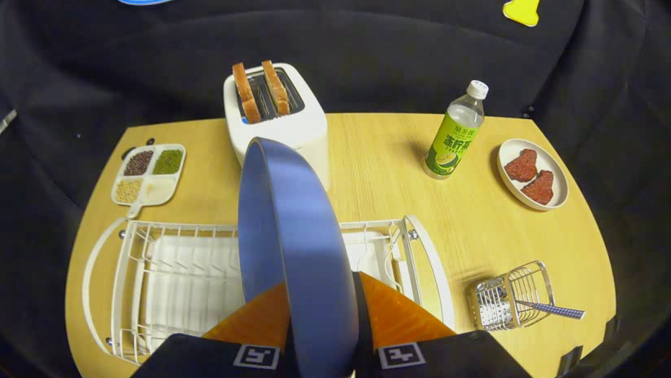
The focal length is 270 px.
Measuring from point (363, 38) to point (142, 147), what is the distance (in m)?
0.534

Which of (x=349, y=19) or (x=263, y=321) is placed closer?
(x=263, y=321)

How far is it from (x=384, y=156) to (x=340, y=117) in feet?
0.489

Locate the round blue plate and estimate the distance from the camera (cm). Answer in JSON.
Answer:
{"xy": [293, 251], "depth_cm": 8.7}

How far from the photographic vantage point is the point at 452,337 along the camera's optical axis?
0.069 metres

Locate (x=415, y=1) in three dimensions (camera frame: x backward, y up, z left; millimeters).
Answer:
(-397, 436, -168)

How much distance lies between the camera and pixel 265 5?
0.365 meters

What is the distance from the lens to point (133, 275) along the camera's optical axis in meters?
0.304

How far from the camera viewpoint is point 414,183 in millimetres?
465

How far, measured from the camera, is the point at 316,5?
0.385 m

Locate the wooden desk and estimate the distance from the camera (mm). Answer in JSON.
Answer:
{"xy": [391, 185], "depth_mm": 460}

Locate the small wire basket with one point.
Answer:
(512,297)

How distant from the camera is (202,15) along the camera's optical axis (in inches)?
13.71

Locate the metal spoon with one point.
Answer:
(550, 309)

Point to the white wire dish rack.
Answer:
(162, 283)

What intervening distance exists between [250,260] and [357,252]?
177 millimetres

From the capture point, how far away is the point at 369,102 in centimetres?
63.3

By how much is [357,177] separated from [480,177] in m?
0.254

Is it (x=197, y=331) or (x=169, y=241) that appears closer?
(x=197, y=331)

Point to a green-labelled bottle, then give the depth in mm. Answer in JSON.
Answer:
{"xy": [455, 132], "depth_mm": 380}

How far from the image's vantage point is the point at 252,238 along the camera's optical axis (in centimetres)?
23.2

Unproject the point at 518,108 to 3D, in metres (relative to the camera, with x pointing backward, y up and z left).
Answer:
(-0.774, 0.323, -0.679)
